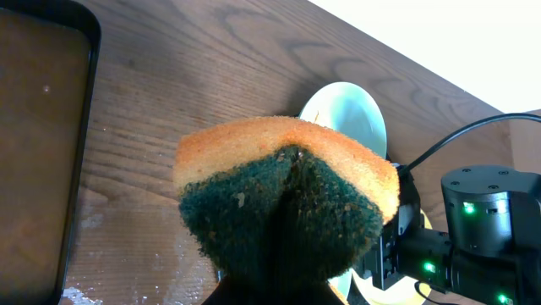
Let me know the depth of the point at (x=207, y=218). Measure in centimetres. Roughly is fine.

6

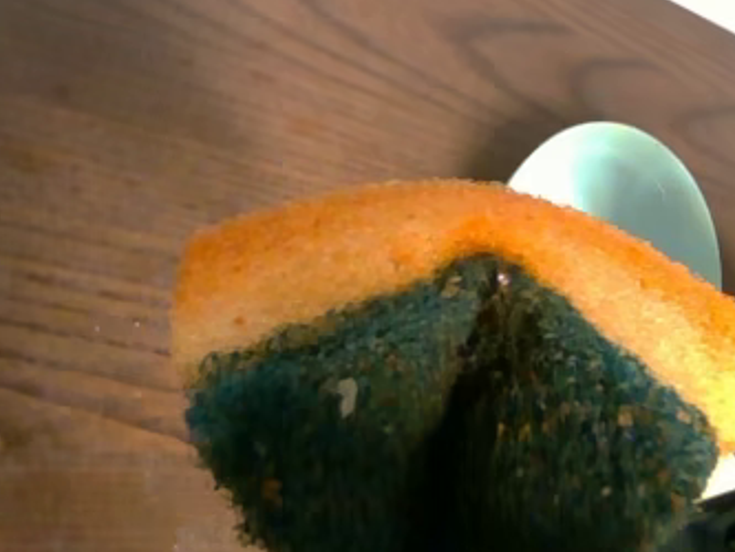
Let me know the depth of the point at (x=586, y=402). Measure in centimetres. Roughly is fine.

6

